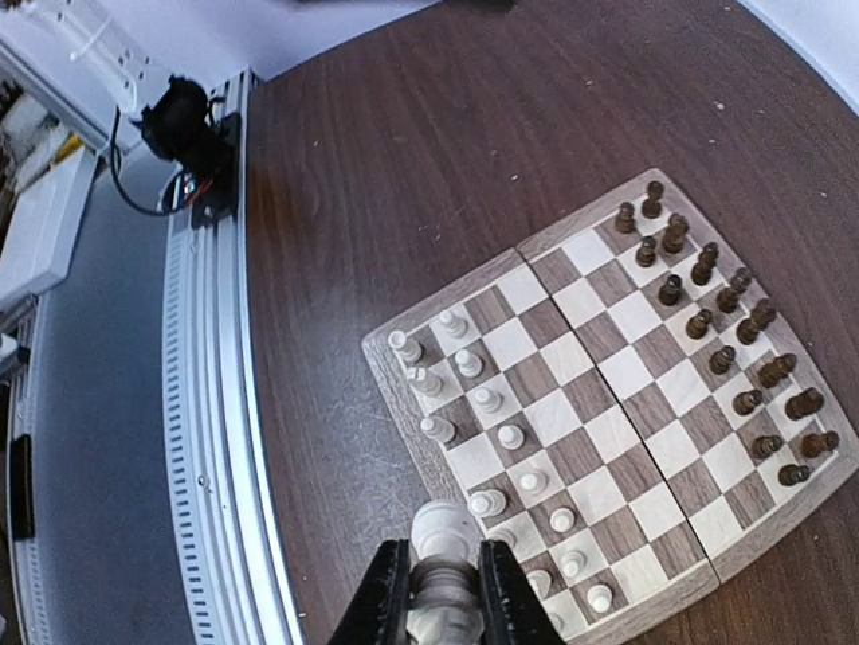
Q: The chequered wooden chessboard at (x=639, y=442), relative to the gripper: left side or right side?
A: Right.
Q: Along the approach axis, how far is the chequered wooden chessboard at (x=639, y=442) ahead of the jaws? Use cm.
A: 15.4 cm.
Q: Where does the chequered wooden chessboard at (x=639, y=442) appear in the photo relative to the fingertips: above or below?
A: Above.
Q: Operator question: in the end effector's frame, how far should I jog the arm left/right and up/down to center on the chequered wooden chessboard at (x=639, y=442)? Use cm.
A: Right by 13.1 cm and down by 9.6 cm.
